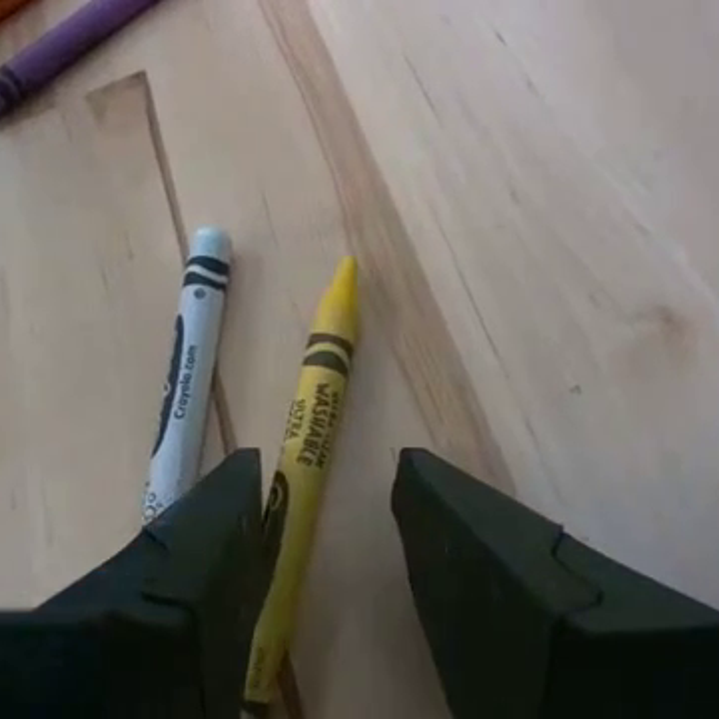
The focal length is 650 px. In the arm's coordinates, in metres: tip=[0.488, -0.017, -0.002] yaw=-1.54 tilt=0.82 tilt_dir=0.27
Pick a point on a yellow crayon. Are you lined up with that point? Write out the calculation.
Yellow crayon: pixel (306, 432)
Spot straight below the gripper: (336, 479)
Gap right in the picture ≈ -0.005 m
Gap up in the picture ≈ 0.007 m
Picture right, in the arm's axes = (cos(yaw), sin(yaw)) = (cos(-1.54), sin(-1.54)) = (0.031, -1.000)
Picture up, in the arm's axes = (-sin(yaw), cos(yaw)) = (1.000, 0.031)
Move = gap right * picture right + gap up * picture up = -0.005 * (0.031, -1.000) + 0.007 * (1.000, 0.031) = (0.007, 0.005) m
Goal = tip + move = (0.488, -0.017) + (0.007, 0.005) = (0.495, -0.012) m
Length of the move = sqrt(0.007^2 + 0.005^2) = 0.009 m
Lined up (within 0.02 m)? 0.009 < 0.02, so yes
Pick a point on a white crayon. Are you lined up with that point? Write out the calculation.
White crayon: pixel (184, 374)
Spot straight below the gripper: (336, 479)
Gap right in the picture ≈ -0.027 m
Gap up in the picture ≈ 0.020 m
Picture right, in the arm's axes = (cos(yaw), sin(yaw)) = (cos(-1.54), sin(-1.54)) = (0.031, -1.000)
Picture up, in the arm's axes = (-sin(yaw), cos(yaw)) = (1.000, 0.031)
Move = gap right * picture right + gap up * picture up = -0.027 * (0.031, -1.000) + 0.020 * (1.000, 0.031) = (0.019, 0.028) m
Goal = tip + move = (0.488, -0.017) + (0.019, 0.028) = (0.507, 0.011) m
Length of the move = sqrt(0.019^2 + 0.028^2) = 0.034 m
Lined up (within 0.02 m)? 0.034 >= 0.02, so no
